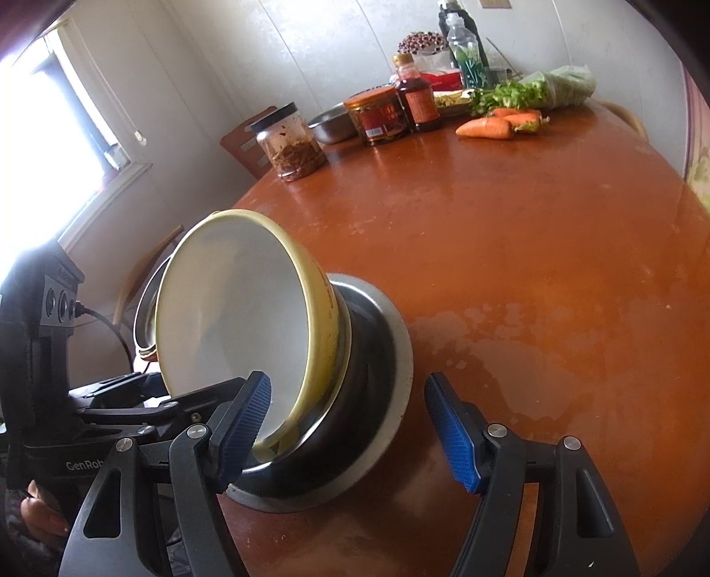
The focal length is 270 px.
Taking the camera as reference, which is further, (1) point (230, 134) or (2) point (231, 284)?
(1) point (230, 134)

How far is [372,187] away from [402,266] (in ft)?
0.53

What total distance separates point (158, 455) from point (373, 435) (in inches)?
3.26

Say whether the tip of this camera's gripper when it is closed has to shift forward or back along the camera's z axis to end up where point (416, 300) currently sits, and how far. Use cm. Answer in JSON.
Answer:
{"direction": "forward", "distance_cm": 6.6}

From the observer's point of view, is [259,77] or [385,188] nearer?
[385,188]

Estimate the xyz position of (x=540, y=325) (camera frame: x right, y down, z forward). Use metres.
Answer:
(0.120, 0.013, 0.142)

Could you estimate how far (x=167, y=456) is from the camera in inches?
2.45

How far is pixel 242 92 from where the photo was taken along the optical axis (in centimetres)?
105.9

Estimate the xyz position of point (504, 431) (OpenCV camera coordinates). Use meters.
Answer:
(0.050, 0.041, 0.071)

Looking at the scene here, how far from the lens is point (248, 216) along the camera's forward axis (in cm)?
11.1

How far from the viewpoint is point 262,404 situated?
10.5cm

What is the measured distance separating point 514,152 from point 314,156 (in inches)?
13.46

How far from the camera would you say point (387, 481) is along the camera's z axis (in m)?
0.12

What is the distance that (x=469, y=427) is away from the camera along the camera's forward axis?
0.08 meters

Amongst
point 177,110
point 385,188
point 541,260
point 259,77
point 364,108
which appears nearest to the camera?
point 541,260

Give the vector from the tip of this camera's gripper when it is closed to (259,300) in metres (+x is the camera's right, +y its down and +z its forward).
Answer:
(-0.054, -0.038, 0.024)

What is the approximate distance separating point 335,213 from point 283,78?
122.1 centimetres

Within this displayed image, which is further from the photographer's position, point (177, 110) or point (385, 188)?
point (177, 110)

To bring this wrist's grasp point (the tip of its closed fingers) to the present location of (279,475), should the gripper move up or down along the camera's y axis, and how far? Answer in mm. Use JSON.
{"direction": "down", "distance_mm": 38}

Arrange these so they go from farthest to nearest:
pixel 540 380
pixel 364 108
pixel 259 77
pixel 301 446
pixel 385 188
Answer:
pixel 259 77
pixel 364 108
pixel 385 188
pixel 540 380
pixel 301 446

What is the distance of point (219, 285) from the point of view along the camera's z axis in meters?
0.15

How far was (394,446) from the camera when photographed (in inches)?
5.40

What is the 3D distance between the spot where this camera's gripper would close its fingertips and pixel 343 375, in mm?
29

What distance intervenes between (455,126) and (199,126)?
1.26 metres

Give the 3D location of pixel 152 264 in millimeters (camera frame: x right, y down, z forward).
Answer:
(-779, -155, 864)

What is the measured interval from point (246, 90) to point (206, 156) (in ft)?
1.41

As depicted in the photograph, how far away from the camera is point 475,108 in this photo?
359 mm
